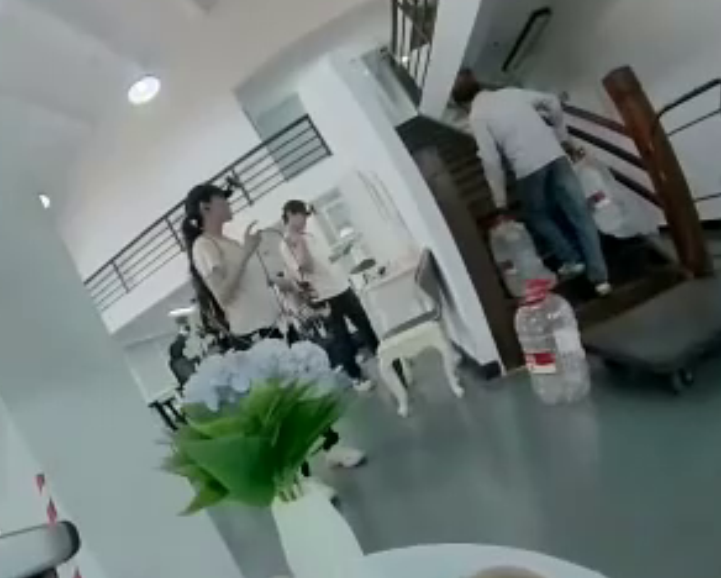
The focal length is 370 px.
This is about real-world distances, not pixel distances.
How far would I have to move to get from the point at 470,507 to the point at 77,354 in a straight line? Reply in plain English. Best guess: 4.4 feet.
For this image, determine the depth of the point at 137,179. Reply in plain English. About 17.7 feet from the camera.
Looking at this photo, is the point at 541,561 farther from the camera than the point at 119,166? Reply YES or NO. NO
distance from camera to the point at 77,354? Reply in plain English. Looks like 1.4 feet.
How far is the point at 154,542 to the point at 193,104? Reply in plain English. I'd say 21.5 feet.
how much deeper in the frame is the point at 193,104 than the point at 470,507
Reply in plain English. I'd say 14.3 feet.
